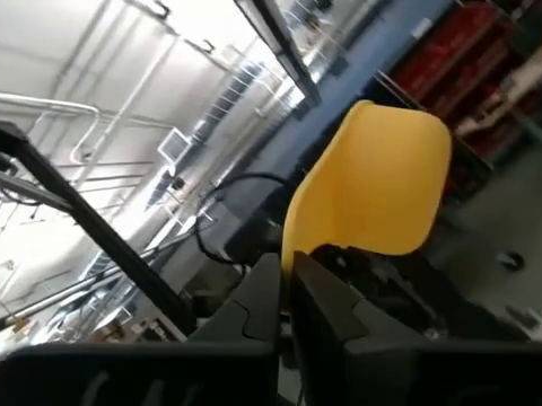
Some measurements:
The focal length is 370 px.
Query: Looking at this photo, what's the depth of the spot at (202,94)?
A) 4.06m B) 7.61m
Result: A)
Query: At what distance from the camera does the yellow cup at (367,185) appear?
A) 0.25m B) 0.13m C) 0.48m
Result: B)
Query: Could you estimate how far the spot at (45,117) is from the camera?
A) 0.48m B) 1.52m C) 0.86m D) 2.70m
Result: D)
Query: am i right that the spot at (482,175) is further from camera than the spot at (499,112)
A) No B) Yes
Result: B)
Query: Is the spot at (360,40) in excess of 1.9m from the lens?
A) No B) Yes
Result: B)
